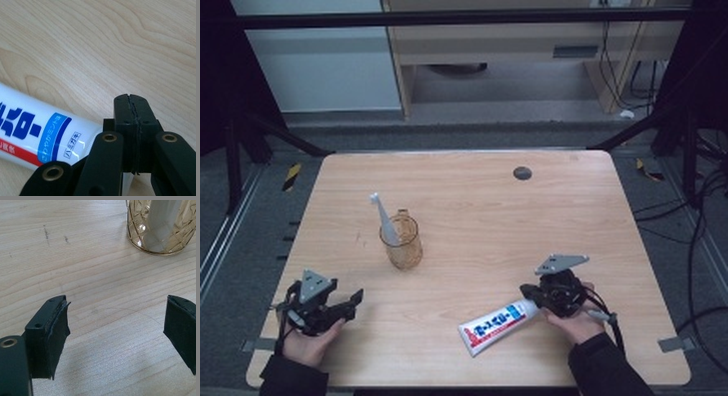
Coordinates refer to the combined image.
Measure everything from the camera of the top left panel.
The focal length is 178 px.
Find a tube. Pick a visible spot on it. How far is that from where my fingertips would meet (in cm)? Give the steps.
Where the fingertips would meet: at (127, 108), depth ≈ 11.2 cm
Tube: at (18, 124), depth ≈ 12.5 cm
Ahead = object depth - fingertip depth = 12.5 - 11.2 = 1.3 cm
Right of the fingertips ≈ -7.6 cm
Down from the fingertips ≈ 1.2 cm
Total distance = √(ahead² + right² + down²) = √(1.3² + (-7.6)² + 1.2²) = 7.8 cm
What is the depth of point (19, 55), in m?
0.183
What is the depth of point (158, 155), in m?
0.067
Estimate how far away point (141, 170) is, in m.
0.078
